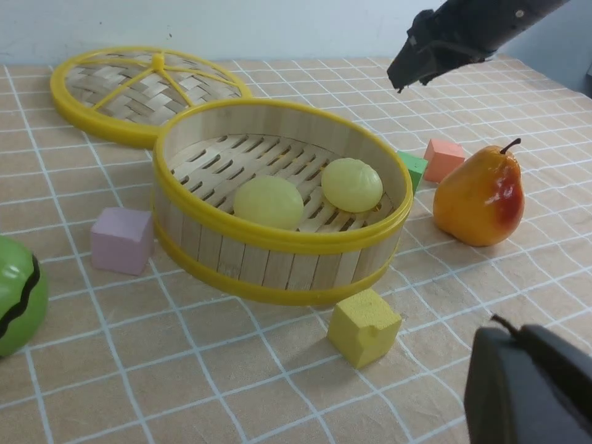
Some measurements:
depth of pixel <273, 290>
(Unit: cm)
41.5 cm
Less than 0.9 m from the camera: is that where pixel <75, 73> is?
Yes
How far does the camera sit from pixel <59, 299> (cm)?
38.3 cm
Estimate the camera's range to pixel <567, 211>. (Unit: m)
0.666 m
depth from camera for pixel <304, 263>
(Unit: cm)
40.2 cm
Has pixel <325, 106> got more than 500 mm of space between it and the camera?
Yes
